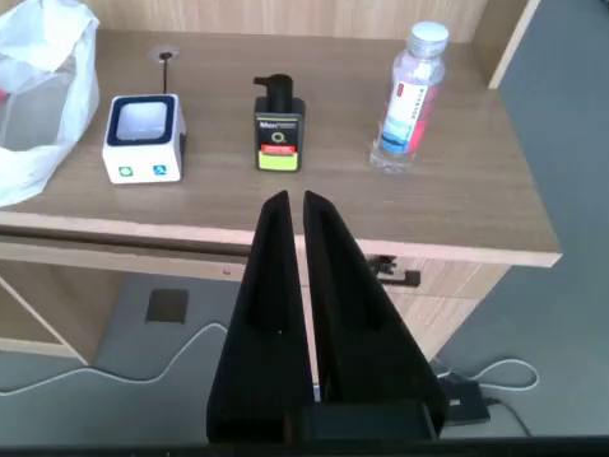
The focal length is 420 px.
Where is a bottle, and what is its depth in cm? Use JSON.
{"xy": [418, 69], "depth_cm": 45.7}
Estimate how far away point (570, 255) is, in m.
1.36
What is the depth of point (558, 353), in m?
1.19
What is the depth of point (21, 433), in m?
1.08
